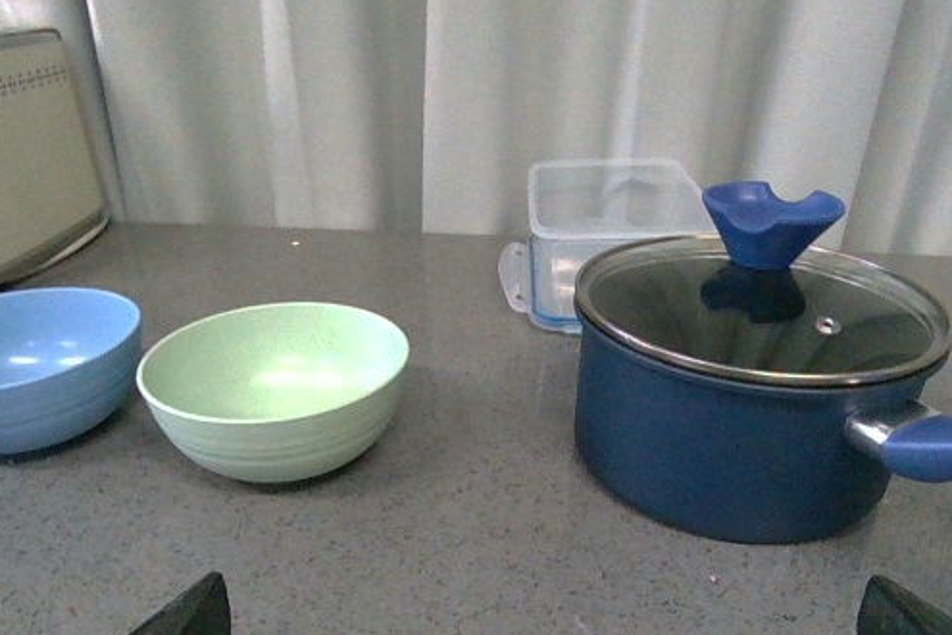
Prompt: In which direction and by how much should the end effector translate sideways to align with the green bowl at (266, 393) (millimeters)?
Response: Left by 124 millimeters

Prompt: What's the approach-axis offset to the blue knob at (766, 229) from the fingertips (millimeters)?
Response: 250 millimeters

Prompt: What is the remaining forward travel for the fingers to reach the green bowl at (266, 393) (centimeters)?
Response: 31.3 centimeters

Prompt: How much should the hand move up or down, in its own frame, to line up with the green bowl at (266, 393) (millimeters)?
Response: Down by 136 millimeters

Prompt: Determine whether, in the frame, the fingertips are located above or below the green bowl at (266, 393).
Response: Below

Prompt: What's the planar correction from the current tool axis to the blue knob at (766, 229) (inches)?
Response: Right by 4.7 inches and down by 0.9 inches

